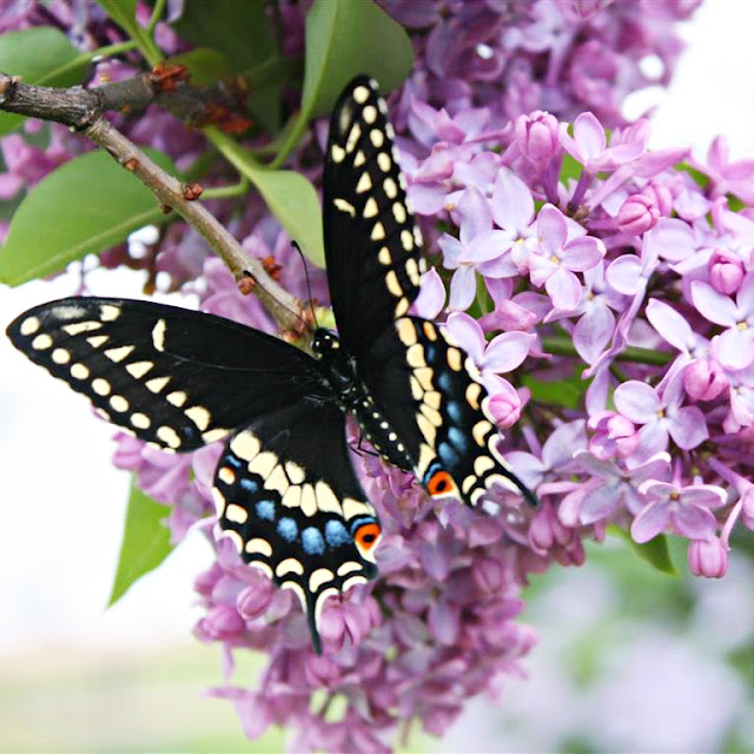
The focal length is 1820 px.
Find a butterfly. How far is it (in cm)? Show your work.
Position in the image: (295, 387)
Opposite edges: (101, 415), (460, 349)
Size in the image = √((460 - 101)² + (415 - 349)²) = 365 px
Actual size ≈ 5.3 cm
Distance = focal length · actual size / size in the image = 1820 · 5.3 / 365 = 26.4 cm
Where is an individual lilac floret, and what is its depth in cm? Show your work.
Position in the image: (678, 510)
Opposite edges: (634, 520), (723, 503)
Size in the image = √((723 - 634)² + (520 - 503)²) = 91 px
Actual size ≈ 1.3 cm
Distance = focal length · actual size / size in the image = 1820 · 1.3 / 91 = 26.0 cm
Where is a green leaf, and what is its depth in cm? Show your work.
Position in the image: (280, 196)
Opposite edges: (216, 129), (324, 264)
Size in the image = √((324 - 216)² + (264 - 129)²) = 173 px
Actual size ≈ 2.8 cm
Distance = focal length · actual size / size in the image = 1820 · 2.8 / 173 = 29.5 cm
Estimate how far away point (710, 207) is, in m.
0.285
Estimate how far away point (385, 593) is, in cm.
31.9
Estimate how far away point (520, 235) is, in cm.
26.7
